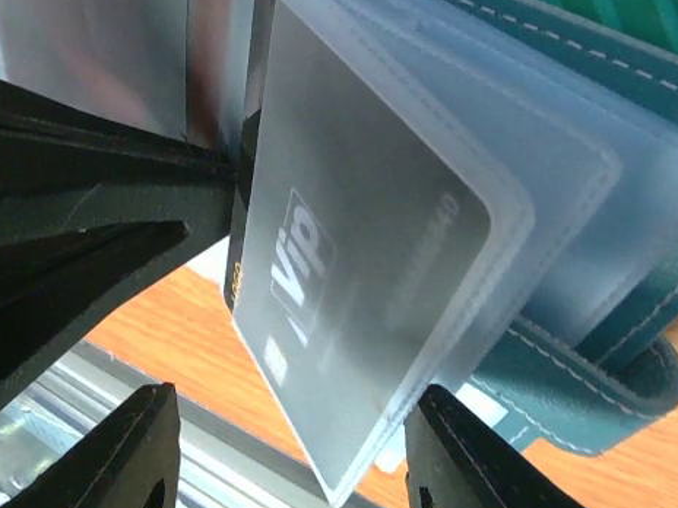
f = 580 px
### What left/right and up/down correction puts the raised sleeve at 380,260 dead ahead of the jaws?
1. right by 0.5 inches / down by 1.2 inches
2. right by 0.5 inches / up by 1.2 inches
2.

